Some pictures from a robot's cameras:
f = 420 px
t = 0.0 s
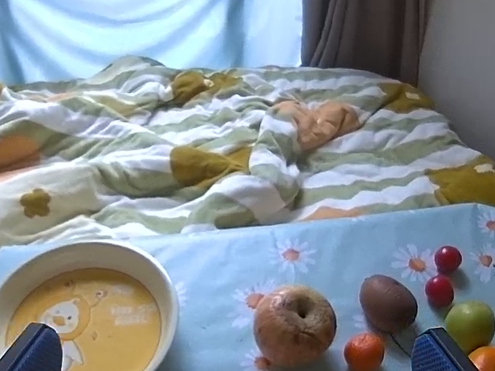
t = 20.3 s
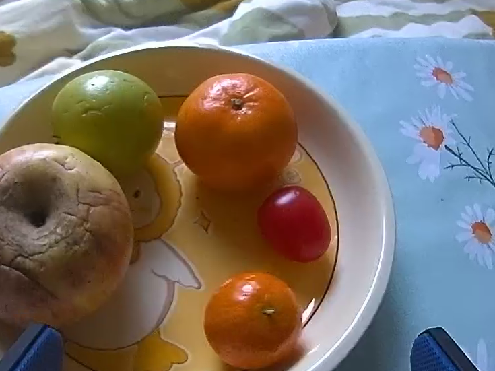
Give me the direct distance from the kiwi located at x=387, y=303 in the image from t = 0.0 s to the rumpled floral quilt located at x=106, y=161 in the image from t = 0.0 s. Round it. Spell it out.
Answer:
Seventy centimetres.
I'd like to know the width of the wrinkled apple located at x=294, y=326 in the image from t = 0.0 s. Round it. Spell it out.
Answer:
Seven centimetres.
